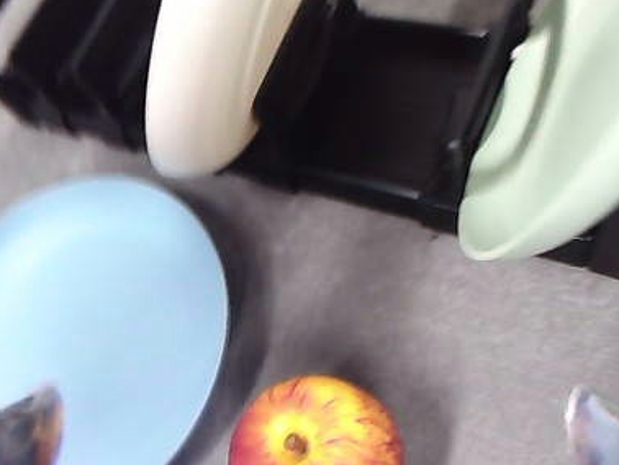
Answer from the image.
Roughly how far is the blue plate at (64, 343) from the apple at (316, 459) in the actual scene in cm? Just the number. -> 19.8
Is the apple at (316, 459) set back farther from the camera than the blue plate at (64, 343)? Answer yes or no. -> no
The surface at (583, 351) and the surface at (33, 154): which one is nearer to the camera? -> surface at (583, 351)
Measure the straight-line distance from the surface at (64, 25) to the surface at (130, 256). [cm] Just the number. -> 15.4
